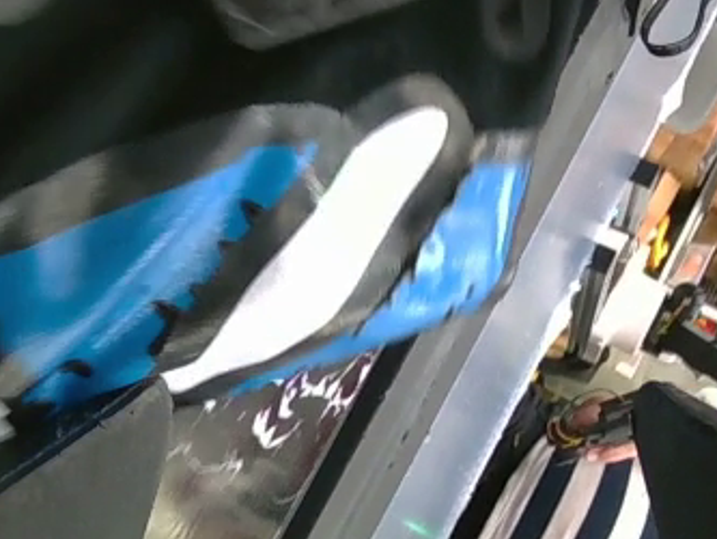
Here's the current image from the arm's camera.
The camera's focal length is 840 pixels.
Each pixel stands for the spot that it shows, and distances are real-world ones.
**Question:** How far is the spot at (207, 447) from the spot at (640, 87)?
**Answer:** 0.547 m.

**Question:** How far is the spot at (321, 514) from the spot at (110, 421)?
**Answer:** 0.256 m.

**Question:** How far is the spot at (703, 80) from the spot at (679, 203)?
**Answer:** 1.867 m.

